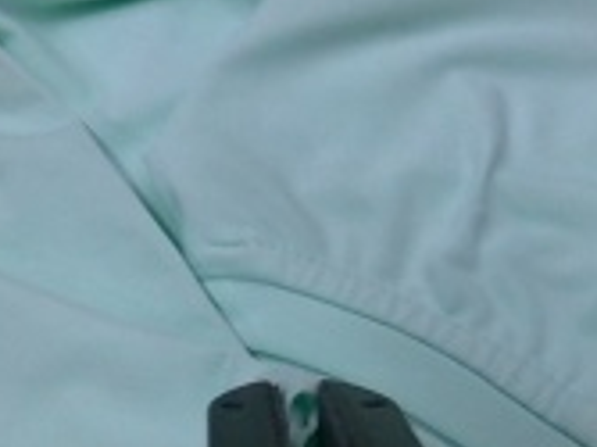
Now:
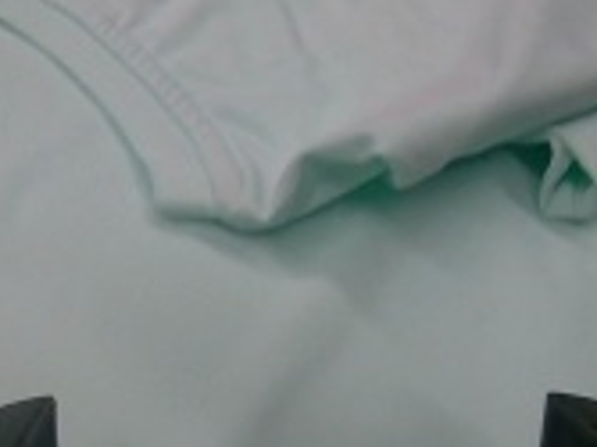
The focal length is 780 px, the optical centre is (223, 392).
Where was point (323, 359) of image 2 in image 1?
out of view
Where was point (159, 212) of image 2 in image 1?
out of view
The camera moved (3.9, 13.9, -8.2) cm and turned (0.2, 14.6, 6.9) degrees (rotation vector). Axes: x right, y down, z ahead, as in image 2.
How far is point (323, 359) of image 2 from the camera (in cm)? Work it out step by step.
Same point in image 1: out of view, so can't triangulate
Estimated depth ≈ 15.6 cm
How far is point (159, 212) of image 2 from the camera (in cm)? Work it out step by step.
Same point in image 1: out of view, so can't triangulate
Estimated depth ≈ 17.1 cm
